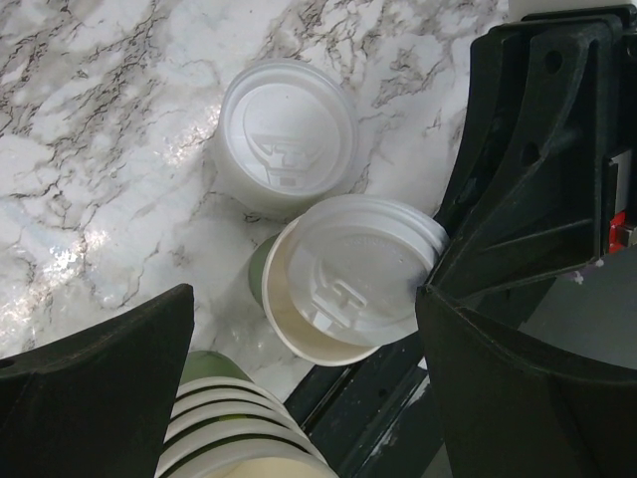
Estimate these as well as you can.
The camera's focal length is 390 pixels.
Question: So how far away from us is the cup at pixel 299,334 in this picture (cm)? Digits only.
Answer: 21

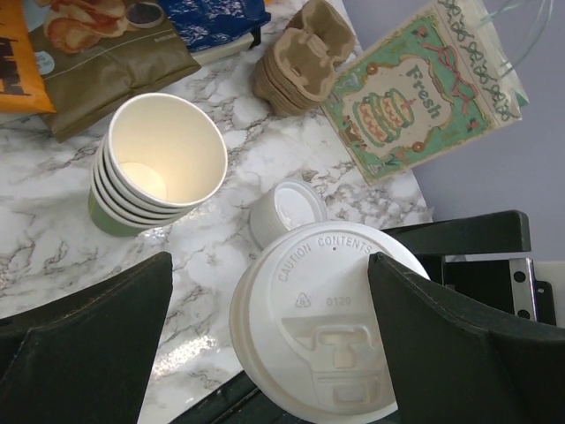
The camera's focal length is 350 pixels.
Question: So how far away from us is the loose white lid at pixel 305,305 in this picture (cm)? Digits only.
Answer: 16

